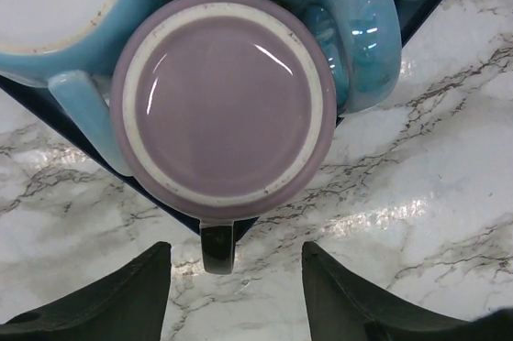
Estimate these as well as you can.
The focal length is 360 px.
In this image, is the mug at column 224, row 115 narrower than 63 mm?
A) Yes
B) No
B
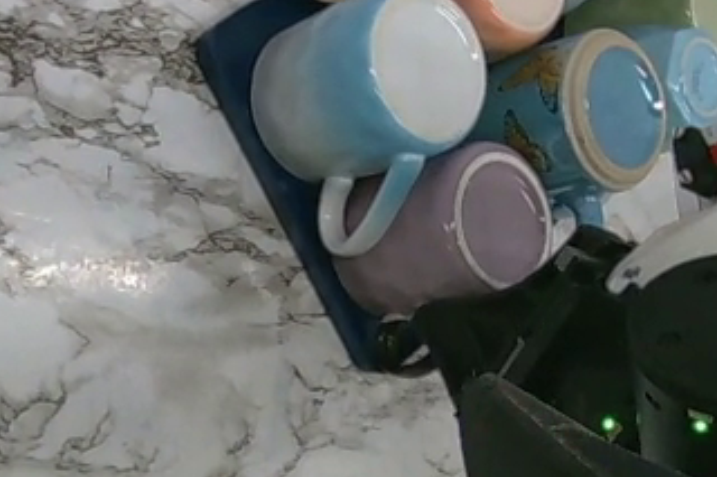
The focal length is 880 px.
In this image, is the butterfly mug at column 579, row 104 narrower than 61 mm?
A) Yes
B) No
B
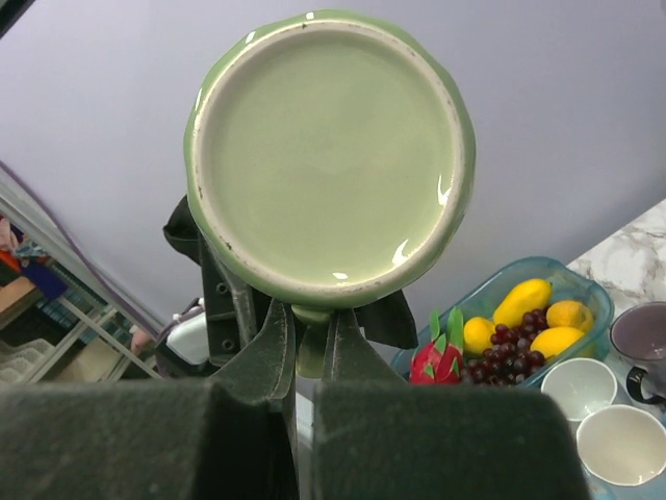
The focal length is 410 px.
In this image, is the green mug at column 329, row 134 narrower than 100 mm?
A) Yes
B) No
A
